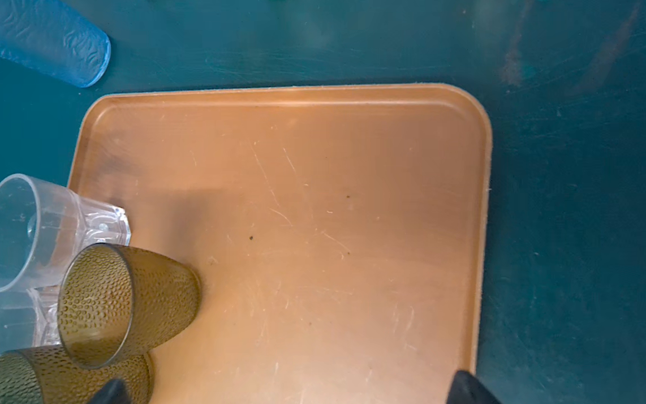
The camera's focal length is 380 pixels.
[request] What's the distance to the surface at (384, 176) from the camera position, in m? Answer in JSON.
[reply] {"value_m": 0.262}
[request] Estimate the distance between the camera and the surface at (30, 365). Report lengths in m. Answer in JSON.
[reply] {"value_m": 0.223}
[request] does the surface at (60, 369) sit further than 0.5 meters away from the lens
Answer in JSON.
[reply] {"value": false}
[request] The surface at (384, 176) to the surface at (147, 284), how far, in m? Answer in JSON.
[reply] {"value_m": 0.168}
